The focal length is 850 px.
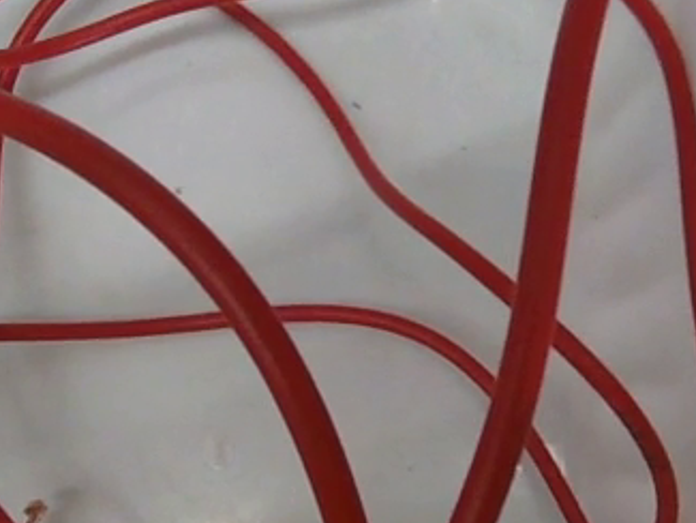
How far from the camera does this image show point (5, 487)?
0.153 metres

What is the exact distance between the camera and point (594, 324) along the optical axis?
151 mm

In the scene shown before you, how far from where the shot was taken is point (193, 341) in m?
0.156

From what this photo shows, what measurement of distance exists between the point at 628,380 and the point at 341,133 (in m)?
0.070

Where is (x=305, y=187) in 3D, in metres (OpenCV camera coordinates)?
(-0.008, -0.014, 0.160)

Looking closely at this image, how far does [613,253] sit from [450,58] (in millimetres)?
48

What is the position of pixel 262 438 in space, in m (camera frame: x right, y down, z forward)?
(-0.016, 0.032, 0.152)

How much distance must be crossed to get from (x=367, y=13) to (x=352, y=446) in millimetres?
82

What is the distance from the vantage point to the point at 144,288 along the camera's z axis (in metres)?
0.158

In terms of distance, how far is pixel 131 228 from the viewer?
0.527ft

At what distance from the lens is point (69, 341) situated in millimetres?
157

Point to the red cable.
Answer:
[534, 303]

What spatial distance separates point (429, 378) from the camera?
15.3 centimetres

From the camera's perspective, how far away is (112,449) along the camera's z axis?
153mm

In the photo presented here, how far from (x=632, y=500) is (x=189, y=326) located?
0.283 feet
